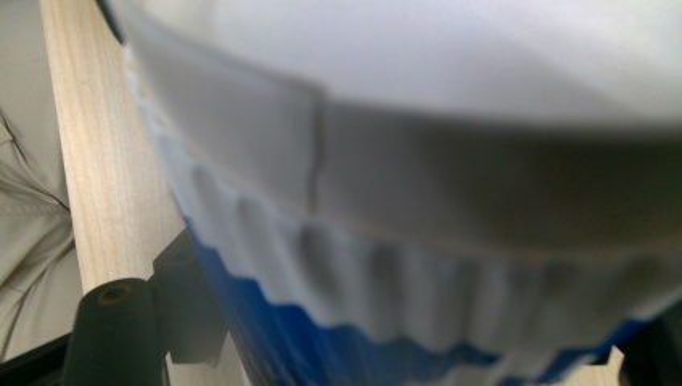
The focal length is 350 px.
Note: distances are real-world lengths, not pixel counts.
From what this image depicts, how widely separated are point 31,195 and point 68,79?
0.478ft

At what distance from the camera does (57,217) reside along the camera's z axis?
0.296 m

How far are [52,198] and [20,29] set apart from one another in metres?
0.129

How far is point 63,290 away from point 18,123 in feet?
0.449

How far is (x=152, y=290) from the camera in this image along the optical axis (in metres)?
0.068

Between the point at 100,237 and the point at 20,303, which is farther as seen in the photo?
the point at 20,303

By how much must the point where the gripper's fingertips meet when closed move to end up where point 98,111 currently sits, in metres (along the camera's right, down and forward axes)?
(-0.148, -0.056, 0.088)

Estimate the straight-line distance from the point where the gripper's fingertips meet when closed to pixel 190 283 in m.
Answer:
0.058

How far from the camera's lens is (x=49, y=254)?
29.2 cm

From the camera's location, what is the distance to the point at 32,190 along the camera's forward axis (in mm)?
285

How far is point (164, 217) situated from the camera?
197 millimetres

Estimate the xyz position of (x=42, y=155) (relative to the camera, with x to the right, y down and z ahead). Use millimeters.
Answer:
(-232, -30, 270)

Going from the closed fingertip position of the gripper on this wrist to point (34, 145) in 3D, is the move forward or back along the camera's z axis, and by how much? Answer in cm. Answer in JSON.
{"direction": "forward", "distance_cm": 15.4}

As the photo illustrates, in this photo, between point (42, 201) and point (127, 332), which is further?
point (42, 201)

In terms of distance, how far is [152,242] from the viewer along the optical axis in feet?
0.642

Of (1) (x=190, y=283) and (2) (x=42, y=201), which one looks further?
(2) (x=42, y=201)

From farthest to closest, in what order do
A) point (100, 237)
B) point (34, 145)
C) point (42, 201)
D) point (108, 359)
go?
point (42, 201)
point (34, 145)
point (100, 237)
point (108, 359)

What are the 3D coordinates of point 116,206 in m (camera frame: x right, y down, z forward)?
(-0.127, 0.007, 0.197)

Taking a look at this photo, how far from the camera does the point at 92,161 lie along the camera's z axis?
199 millimetres

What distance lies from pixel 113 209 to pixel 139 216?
0.050ft

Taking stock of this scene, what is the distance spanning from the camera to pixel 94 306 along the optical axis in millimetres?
64

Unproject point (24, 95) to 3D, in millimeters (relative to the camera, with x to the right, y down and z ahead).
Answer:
(-228, -71, 252)

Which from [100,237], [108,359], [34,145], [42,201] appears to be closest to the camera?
[108,359]

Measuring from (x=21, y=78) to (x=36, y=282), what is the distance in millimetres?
163

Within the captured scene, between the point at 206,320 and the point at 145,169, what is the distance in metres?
0.156

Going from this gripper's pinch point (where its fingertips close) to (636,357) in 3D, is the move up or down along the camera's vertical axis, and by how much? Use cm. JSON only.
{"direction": "down", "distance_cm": 2.2}

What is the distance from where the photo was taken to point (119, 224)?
196mm
